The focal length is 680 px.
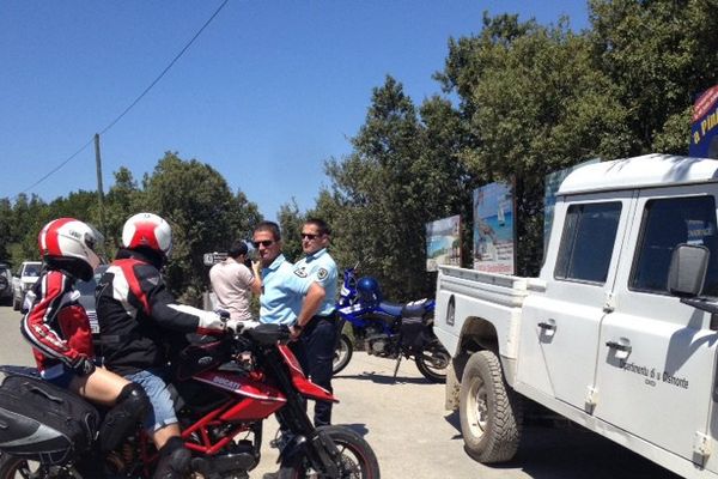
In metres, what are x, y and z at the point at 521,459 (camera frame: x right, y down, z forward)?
(1.35, 1.82, 5.68)

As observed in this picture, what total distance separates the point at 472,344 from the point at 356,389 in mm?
2805

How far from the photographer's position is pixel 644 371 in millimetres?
3691

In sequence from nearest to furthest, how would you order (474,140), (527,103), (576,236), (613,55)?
(576,236), (613,55), (527,103), (474,140)

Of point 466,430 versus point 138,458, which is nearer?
point 138,458

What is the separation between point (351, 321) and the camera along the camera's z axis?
959 centimetres

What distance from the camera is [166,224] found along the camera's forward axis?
13.1 feet

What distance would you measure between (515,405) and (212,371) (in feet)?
8.35

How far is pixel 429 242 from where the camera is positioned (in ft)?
54.4

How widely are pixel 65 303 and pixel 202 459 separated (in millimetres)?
1116

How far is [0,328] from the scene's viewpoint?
723 inches

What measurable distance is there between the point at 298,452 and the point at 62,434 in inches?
49.2

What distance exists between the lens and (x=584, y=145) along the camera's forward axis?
12180mm

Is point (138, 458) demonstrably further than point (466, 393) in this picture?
No

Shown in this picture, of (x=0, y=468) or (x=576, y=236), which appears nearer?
(x=0, y=468)

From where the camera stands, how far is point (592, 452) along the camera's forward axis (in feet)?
19.5

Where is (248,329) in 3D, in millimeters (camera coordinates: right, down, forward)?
(-610, 498, 3771)

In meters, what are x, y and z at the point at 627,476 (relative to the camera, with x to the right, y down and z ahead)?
(2.08, 1.83, 5.30)

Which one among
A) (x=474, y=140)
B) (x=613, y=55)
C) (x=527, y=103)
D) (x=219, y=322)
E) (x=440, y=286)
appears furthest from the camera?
(x=474, y=140)

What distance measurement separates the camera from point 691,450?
3.32 metres

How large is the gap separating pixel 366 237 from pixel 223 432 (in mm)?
20223

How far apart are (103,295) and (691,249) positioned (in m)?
3.01

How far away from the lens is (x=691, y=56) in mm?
10008
